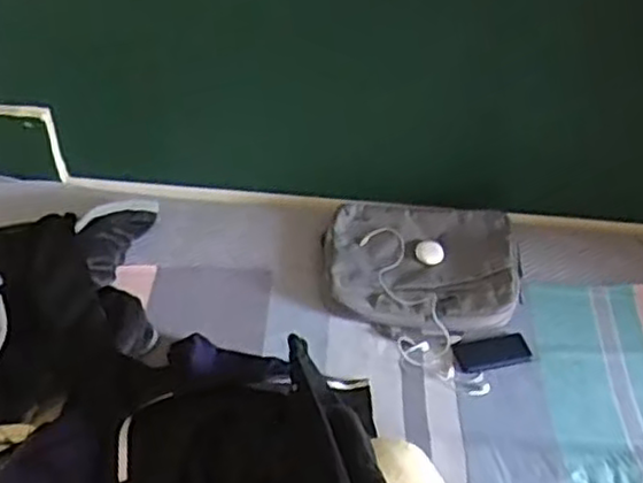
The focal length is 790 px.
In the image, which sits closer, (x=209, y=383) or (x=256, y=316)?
(x=209, y=383)

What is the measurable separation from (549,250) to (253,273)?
0.71m

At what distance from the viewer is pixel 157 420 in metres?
1.28

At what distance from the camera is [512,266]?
177.8 cm

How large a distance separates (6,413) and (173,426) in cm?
34.0

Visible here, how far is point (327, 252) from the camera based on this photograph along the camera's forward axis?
1790mm

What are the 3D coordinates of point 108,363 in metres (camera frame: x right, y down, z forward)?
(-0.374, 0.215, 1.399)

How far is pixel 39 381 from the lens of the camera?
1.40 meters

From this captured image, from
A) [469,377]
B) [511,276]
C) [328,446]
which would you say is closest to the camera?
[328,446]

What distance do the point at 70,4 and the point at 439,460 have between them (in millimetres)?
1314

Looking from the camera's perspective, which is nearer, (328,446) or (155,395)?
(328,446)

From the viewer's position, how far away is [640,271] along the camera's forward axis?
1.85m

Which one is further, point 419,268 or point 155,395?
point 419,268

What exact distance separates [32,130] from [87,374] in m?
0.79

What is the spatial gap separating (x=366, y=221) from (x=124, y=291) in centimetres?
59.8

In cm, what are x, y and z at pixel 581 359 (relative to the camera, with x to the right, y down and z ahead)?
(53.6, 24.3, 160.9)

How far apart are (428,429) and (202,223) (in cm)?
75.3

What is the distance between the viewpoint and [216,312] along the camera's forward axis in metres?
1.73

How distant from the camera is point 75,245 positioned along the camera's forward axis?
1684mm

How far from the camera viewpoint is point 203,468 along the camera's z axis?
3.651 feet

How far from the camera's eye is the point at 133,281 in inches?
68.69

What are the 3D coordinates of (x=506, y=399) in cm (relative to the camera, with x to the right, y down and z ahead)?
(35.9, 30.6, 151.3)

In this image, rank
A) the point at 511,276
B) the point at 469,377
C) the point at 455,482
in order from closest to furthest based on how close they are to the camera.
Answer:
the point at 455,482 < the point at 469,377 < the point at 511,276
